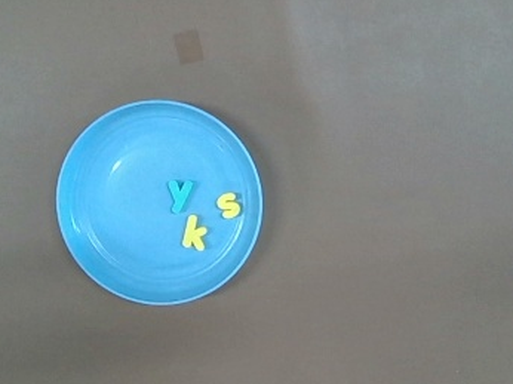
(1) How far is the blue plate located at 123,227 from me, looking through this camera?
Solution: 0.571 m
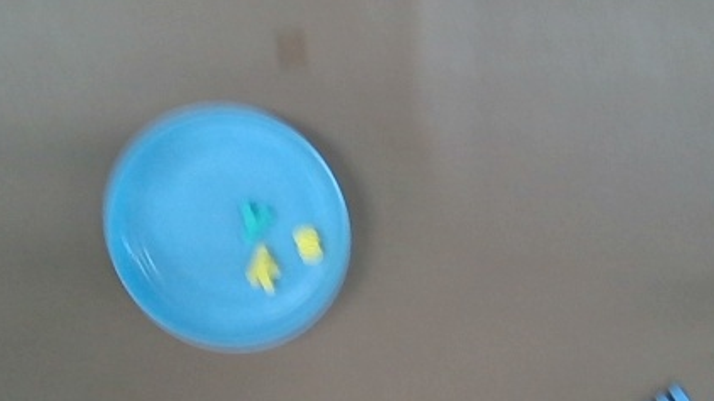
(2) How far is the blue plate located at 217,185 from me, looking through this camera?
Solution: 0.539 m
